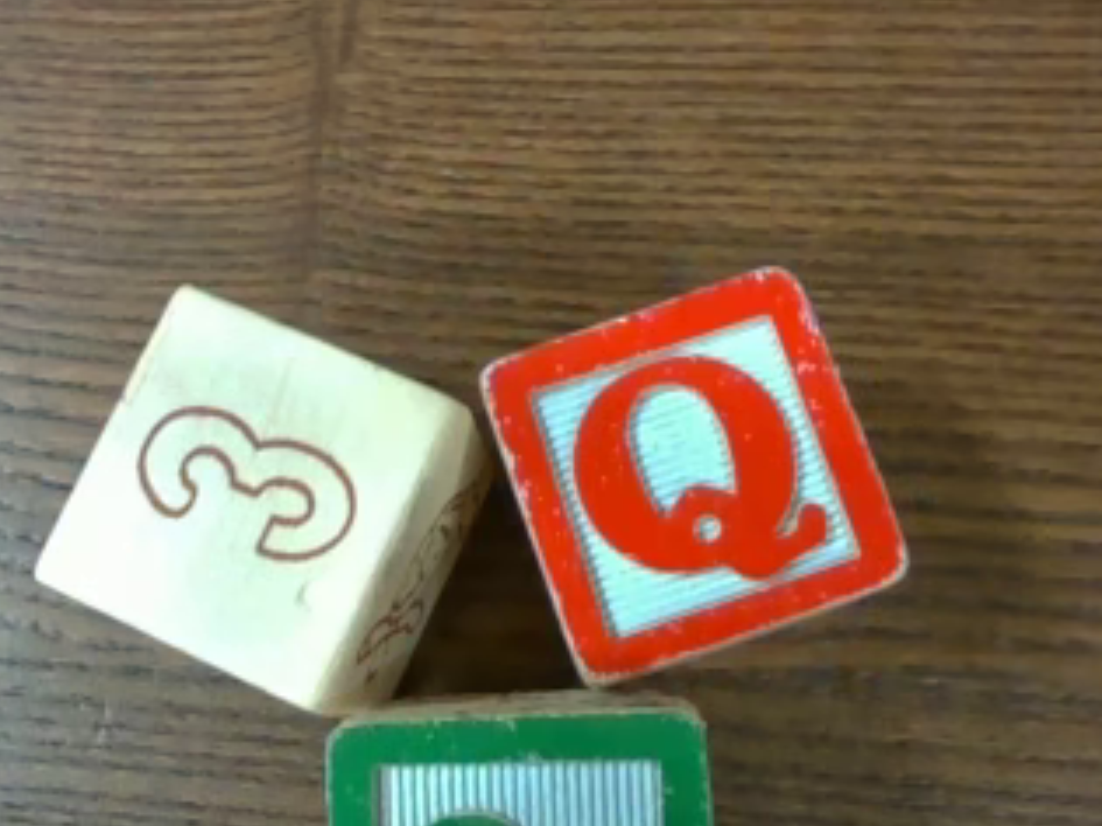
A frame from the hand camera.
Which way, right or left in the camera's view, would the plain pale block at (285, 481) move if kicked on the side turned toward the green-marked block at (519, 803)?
Left
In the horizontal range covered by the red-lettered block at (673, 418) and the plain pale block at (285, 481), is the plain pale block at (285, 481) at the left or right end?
Left
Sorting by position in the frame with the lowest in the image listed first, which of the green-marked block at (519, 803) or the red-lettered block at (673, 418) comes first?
The green-marked block
